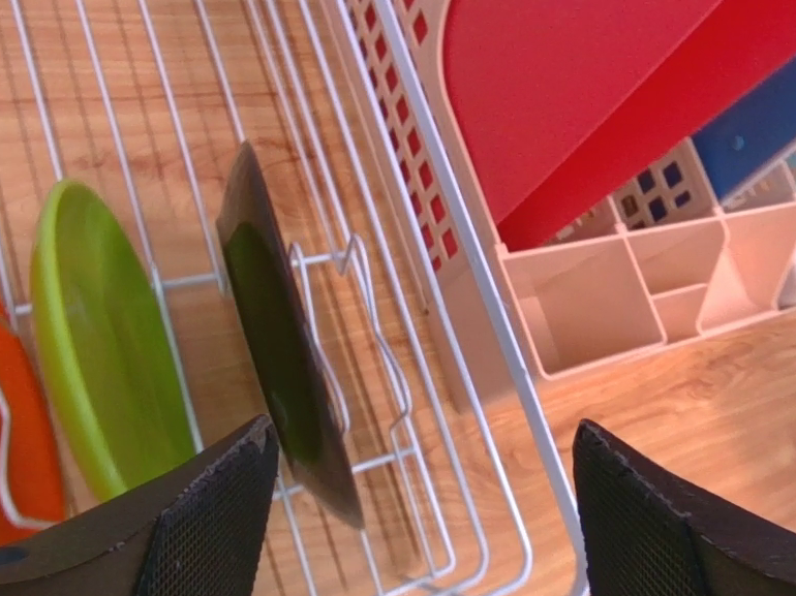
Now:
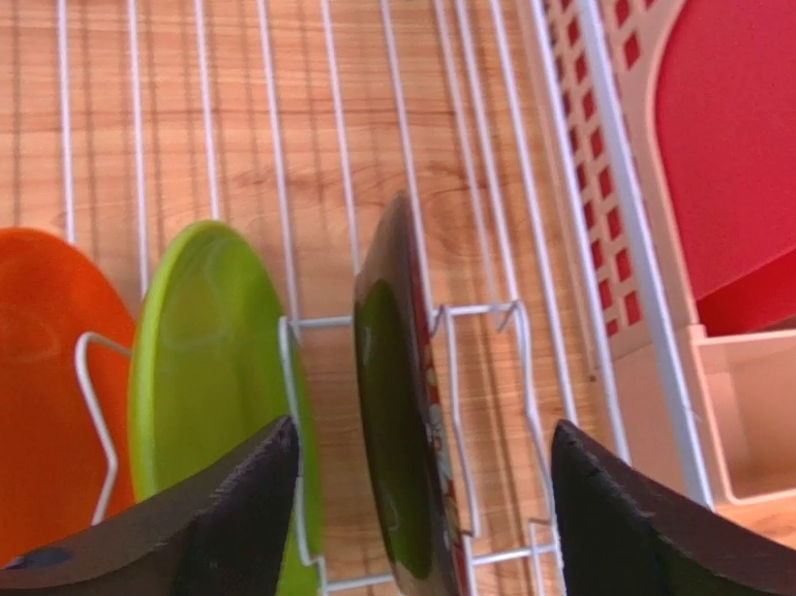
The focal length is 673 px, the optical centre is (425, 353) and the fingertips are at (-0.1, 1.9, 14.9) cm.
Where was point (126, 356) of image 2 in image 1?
[1, 326]
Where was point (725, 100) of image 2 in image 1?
[496, 62]
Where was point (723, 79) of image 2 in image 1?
[492, 45]
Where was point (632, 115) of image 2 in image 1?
[428, 82]
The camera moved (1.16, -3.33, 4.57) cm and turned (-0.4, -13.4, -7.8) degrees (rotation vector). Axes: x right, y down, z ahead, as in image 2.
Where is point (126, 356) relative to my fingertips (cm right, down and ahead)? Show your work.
Same point in image 1: (1, 326)
Lens distortion: small
Corrected for the turn = (1, 326) rotated by (0.4, 13.4, 7.8) degrees = (202, 283)
Shift in x = 202 − 126 = 76 px
Pixels from centre = 202 − 425 = -223 px
Depth = (focal length × move right − pixels from centre × move ahead) / shift = (673 × 1.16 − (-223) × 4.57) / 76 = (780.68 − (-1019.11)) / 76 = 1799.79 / 76 = 23.7 cm
Right of the camera = (x − centre x) × depth / focal length = (126 − 425) × 23.7 / 673 = -10.5 cm
Down from the camera = (y − centre y) × depth / focal length = (356 − 353) × 23.7 / 673 = 0.1 cm
Offset = (right, down, depth) − fingertips = (-10.5, 0.1, 23.7) − (-0.1, 1.9, 14.9) = (-10.4, -1.8, 8.8) cm
Between the fingers? no
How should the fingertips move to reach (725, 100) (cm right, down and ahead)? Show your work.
Same point in image 1: (496, 62)
Lens distortion: small
Corrected for the turn = (496, 62) rotated by (0.4, 13.4, 7.8) degrees = (705, 62)
Shift in y = 62 − 100 = -38 px
Pixels from centre = 62 − 353 = -291 px
Depth = (focal length × move down − pixels from centre × move ahead) / shift = (673 × (-3.33) − (-291) × 4.57) / (-38) = (-2241.09 − (-1329.87)) / (-38) = -911.22 / (-38) = 24.0 cm
Right of the camera = (x − centre x) × depth / focal length = (725 − 425) × 24.0 / 673 = 10.7 cm
Down from the camera = (y − centre y) × depth / focal length = (100 − 353) × 24.0 / 673 = -9.0 cm
Offset = (right, down, depth) − fingertips = (10.7, -9.0, 24.0) − (-0.1, 1.9, 14.9) = (10.8, -10.9, 9.1) cm
Between the fingers? no
